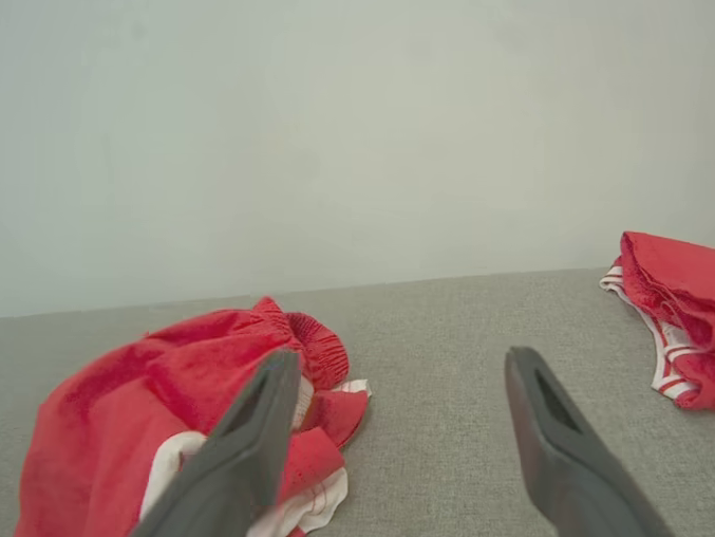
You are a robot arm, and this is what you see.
**Question:** Looking at this photo, what's the depth of point (674, 215) (millimeters)?
**Answer:** 539 millimeters

**Question:** Please identify which of point (211, 255) and point (279, 35) is nearest the camera.
**Answer:** point (279, 35)

**Question:** Need depth of point (552, 148) from the camera. [millimeters]
**Answer:** 545 millimeters

**Question:** Checking: how far is point (545, 421) from my camera right now (millimeters)?
**Answer:** 84 millimeters

**Question:** What's the depth of point (231, 214) in this frame (millimeters)?
**Answer:** 643 millimeters

